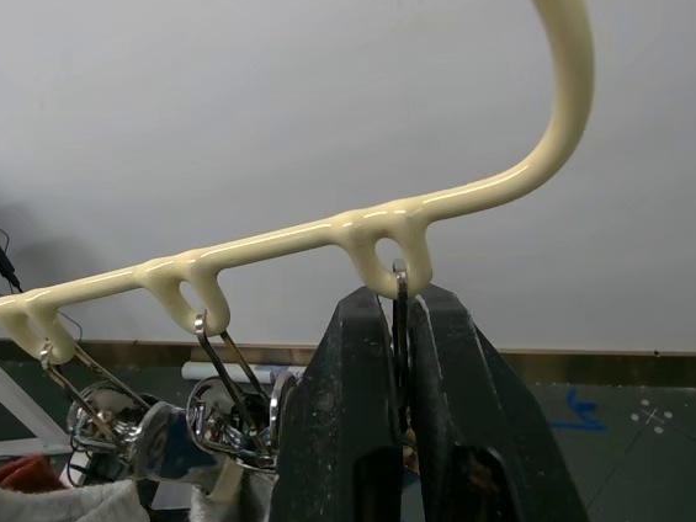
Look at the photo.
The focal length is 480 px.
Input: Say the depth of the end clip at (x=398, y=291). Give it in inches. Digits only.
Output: 3.5
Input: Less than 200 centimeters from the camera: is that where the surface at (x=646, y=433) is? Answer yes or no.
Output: Yes.
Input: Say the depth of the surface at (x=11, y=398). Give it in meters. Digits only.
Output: 1.036
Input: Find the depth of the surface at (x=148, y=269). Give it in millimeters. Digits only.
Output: 104
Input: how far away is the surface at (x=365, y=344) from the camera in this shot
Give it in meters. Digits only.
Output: 0.074
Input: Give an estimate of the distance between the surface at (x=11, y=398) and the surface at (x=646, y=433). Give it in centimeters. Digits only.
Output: 130.8
